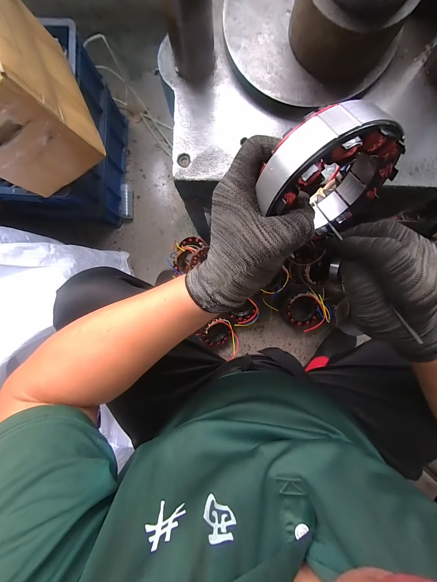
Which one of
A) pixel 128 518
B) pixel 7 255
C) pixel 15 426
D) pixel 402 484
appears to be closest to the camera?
pixel 128 518

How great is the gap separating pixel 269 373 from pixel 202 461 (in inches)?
8.26

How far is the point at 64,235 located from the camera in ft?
2.50

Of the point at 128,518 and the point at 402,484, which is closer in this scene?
the point at 128,518

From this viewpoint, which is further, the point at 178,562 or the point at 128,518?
the point at 128,518

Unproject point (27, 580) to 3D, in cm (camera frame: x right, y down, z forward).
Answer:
(-10.9, 16.5, 13.0)

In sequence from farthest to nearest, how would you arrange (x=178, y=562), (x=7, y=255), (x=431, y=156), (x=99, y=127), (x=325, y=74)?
(x=99, y=127), (x=7, y=255), (x=431, y=156), (x=325, y=74), (x=178, y=562)

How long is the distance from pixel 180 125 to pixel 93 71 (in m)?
0.48

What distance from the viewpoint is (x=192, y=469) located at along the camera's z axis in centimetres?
23.0

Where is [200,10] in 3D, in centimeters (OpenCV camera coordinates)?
(-2.3, -35.8, 29.1)

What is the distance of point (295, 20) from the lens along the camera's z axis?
1.037ft

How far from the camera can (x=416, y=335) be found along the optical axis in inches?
7.53

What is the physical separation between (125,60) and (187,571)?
46.42 inches

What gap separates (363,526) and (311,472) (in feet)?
0.17

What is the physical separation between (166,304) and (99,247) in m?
0.71

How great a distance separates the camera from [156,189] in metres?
0.78

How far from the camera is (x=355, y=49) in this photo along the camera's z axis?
30.0 centimetres

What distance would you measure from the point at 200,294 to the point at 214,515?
183mm

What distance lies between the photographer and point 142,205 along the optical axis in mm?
816

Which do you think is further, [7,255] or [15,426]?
[7,255]

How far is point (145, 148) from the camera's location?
0.77 metres

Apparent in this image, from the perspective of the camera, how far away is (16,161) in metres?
0.42

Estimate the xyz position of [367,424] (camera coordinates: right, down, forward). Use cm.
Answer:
(25.6, 23.1, 39.4)
